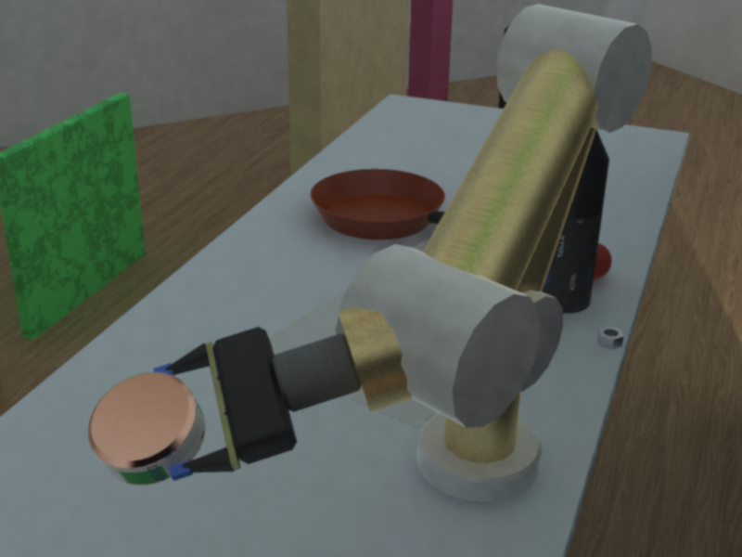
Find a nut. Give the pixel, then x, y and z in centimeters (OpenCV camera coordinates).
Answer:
(610, 337), at (33.7, 8.3, 142.0)

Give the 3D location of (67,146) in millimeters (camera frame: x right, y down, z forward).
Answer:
(-814, -354, 2704)

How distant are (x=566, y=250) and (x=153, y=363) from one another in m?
0.61

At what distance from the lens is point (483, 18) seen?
481.6cm

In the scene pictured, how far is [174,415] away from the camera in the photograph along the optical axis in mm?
766

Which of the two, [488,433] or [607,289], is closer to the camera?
[488,433]

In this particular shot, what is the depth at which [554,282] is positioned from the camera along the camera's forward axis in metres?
1.49

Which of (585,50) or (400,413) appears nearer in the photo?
(585,50)

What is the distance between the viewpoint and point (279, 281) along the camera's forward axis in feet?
5.21

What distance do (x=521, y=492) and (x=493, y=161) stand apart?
1.416 ft

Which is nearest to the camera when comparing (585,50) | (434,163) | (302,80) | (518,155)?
(518,155)

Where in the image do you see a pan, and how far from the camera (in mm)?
(377, 202), 1859 mm

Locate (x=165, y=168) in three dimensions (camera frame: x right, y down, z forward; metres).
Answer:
(-0.780, -0.417, 3.834)

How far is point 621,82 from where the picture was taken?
1.02 meters

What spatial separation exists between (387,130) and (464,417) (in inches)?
60.37

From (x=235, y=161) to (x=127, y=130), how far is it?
970mm

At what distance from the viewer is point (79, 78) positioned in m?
4.04

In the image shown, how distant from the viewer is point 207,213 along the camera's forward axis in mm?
3469

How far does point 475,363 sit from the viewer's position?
2.415 feet
